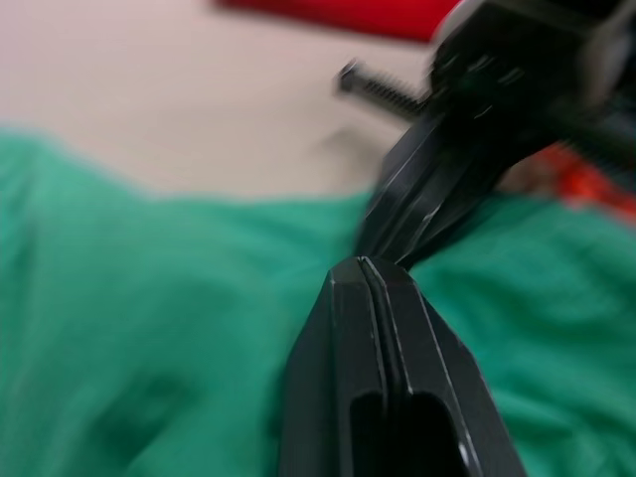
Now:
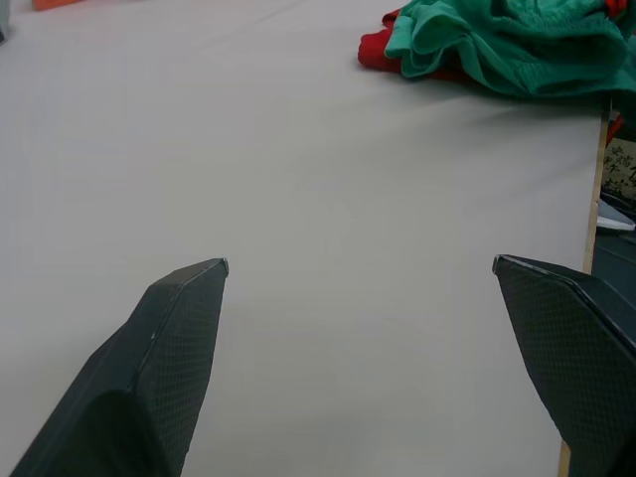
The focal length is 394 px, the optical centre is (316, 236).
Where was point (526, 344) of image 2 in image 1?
on the gripper
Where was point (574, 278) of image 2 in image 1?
on the gripper
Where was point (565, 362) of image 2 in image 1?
on the gripper
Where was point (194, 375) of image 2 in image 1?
on the gripper
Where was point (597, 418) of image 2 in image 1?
on the gripper
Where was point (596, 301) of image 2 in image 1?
on the gripper
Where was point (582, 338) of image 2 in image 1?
on the gripper
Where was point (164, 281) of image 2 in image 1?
on the gripper
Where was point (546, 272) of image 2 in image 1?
on the gripper
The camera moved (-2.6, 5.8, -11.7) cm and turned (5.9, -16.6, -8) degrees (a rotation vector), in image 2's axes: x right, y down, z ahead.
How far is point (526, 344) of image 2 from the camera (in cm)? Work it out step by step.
Same point in image 1: it moves with the camera, so can't triangulate
Depth by eye ≈ 8.6 cm
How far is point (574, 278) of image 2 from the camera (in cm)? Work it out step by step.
Same point in image 1: it moves with the camera, so can't triangulate
Depth by eye ≈ 7.2 cm
